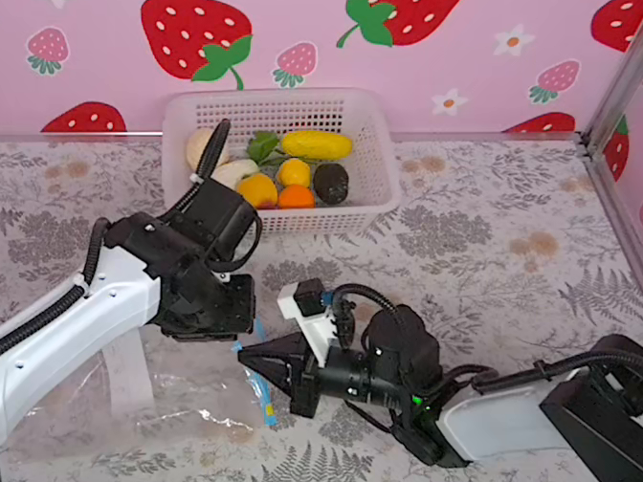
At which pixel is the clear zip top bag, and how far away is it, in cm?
(177, 395), 93.8 cm
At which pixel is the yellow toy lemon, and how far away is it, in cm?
(294, 173), 113.0 cm
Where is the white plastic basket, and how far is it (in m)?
(363, 114), 1.150 m
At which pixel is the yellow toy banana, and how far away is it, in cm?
(308, 144), 116.8 cm
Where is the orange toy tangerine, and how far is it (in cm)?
(294, 195), 111.0 cm
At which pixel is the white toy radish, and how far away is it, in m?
(231, 173), 1.126 m
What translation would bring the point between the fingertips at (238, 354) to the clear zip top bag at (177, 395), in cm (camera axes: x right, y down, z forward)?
-8.1, 7.7, 10.3
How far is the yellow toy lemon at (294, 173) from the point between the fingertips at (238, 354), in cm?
38.5
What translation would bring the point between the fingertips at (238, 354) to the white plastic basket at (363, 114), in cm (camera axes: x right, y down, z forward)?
21.0, -32.8, 31.5
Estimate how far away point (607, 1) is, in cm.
108.1
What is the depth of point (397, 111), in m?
1.15
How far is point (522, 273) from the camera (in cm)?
106.8
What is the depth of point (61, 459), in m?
0.89
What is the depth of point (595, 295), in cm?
104.3
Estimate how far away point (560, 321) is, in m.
1.01
